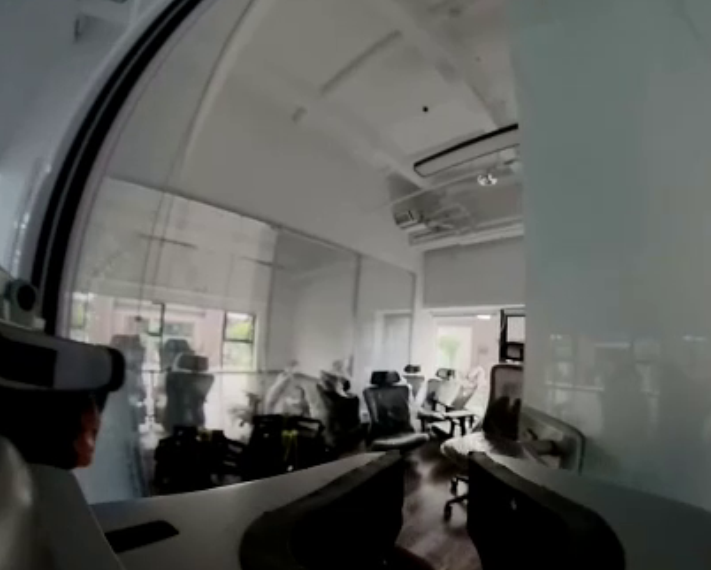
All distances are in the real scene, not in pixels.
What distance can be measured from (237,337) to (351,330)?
1378mm

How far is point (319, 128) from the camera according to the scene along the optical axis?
127.53 inches

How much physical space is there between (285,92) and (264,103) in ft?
0.975

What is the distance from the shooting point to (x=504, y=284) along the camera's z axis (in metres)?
3.230

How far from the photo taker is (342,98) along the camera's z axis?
275.1 cm

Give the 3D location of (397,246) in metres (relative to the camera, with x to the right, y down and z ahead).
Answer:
(0.602, -0.573, 3.950)

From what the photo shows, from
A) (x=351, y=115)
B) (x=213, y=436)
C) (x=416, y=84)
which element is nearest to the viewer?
(x=213, y=436)

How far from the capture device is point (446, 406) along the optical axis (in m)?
2.926

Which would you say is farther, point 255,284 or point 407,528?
point 255,284

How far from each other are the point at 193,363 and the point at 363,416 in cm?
181.9

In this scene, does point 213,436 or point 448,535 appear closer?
point 448,535

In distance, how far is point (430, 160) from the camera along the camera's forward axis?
2.329 m

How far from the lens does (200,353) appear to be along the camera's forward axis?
258.1 centimetres

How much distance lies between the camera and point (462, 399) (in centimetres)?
277.0

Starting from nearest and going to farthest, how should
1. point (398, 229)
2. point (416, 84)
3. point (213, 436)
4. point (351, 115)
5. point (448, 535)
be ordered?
point (448, 535)
point (213, 436)
point (416, 84)
point (351, 115)
point (398, 229)

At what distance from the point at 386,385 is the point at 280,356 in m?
1.247

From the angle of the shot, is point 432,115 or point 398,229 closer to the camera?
point 432,115

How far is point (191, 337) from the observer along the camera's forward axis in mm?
2550

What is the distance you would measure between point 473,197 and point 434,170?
151.2 cm

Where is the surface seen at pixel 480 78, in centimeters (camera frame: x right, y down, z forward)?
(103.1, -199.6, 205.0)

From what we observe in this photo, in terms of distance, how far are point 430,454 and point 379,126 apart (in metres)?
3.814

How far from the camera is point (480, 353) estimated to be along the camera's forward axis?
342.4cm

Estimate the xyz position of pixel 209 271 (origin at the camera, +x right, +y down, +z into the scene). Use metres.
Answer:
(-1.466, -0.156, 2.675)
